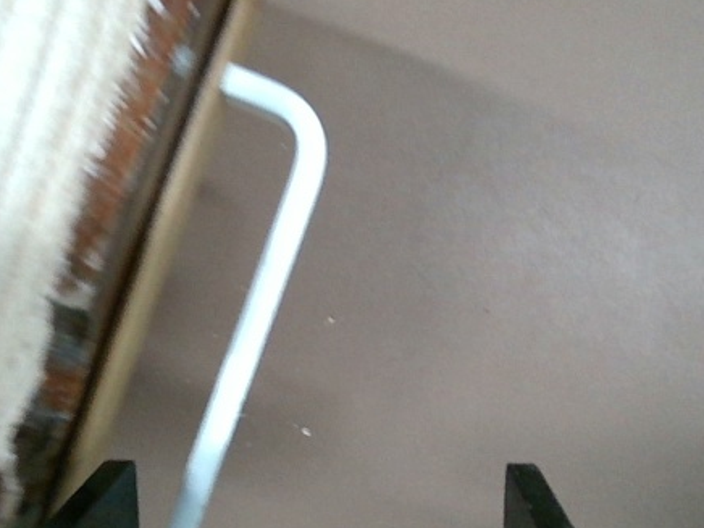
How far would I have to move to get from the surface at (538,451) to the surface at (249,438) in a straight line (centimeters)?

14.2

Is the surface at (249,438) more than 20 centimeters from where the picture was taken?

Yes

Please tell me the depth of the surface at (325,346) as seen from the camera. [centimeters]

30.3

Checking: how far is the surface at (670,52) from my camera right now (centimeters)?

30.7

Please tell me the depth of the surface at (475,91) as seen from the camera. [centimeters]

30.3

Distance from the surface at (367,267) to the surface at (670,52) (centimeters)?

18.6

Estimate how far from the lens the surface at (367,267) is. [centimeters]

30.3

